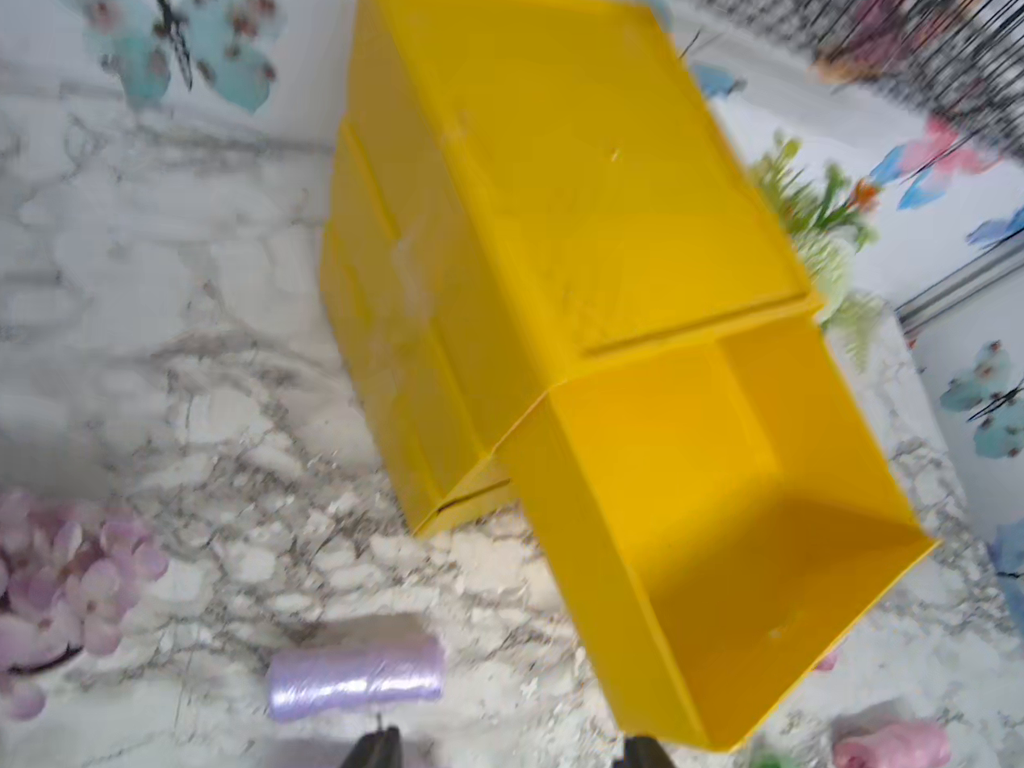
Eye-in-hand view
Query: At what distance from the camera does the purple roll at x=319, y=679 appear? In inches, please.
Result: 12 inches
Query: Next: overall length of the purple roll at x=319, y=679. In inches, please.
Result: 4 inches
